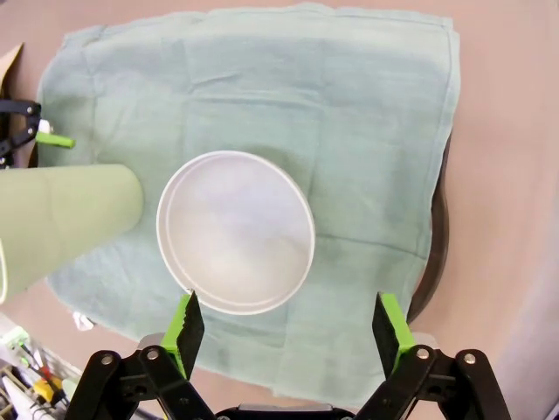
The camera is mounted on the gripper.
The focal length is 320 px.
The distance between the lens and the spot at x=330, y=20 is 20 centimetres.
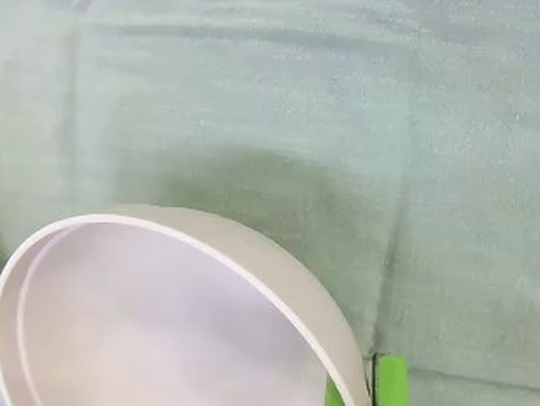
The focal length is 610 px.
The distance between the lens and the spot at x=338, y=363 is 12 centimetres.
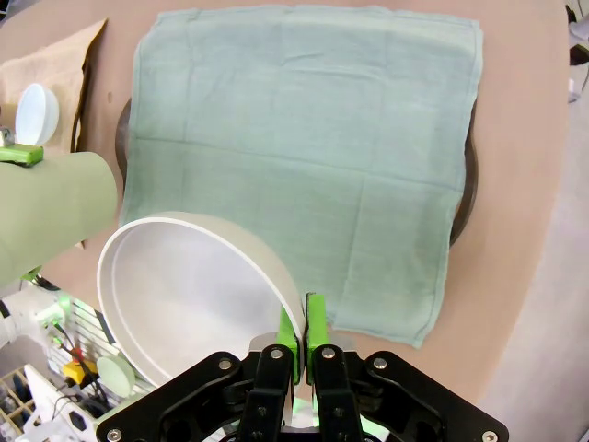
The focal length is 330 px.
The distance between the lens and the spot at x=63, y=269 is 51 centimetres.
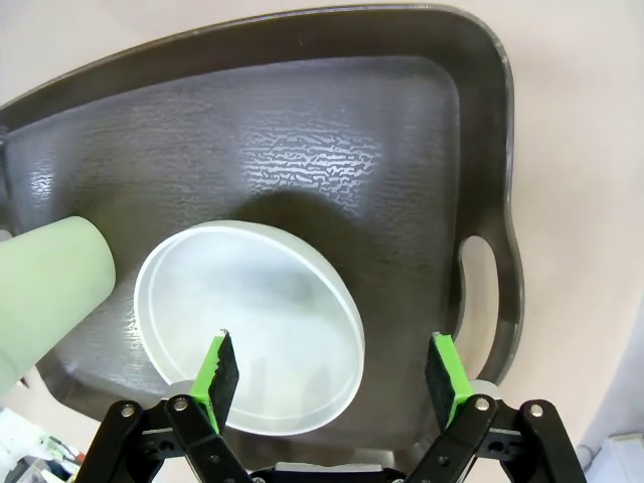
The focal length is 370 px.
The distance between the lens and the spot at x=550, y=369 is 20 centimetres.
